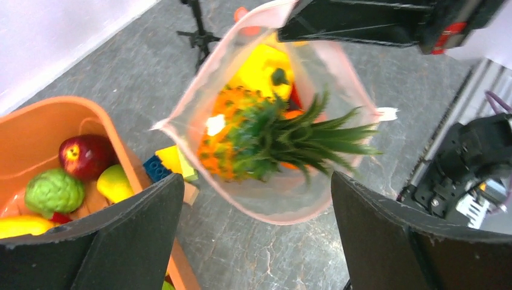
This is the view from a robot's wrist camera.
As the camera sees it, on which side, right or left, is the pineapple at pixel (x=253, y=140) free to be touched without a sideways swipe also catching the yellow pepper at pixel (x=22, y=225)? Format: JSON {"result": "right"}
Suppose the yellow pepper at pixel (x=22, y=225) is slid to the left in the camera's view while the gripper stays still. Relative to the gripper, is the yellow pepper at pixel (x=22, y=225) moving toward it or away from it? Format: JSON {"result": "away from it"}
